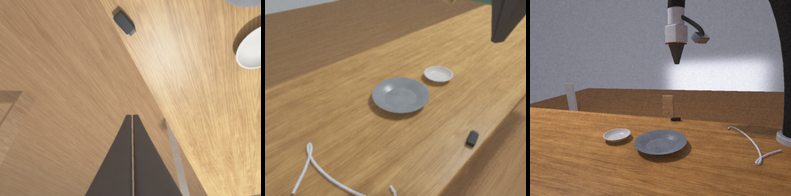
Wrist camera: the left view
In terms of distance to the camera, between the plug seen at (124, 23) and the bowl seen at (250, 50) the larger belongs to the bowl.
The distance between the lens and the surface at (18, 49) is 1.168 metres.
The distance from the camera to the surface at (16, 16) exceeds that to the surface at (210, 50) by 0.684 metres.
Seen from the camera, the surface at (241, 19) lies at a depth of 0.301 metres.
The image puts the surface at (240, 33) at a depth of 0.318 metres.
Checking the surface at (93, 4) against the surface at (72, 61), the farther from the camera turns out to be the surface at (72, 61).
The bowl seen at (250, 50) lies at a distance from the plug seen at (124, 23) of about 0.249 metres.
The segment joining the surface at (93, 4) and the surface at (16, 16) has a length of 0.470 metres.
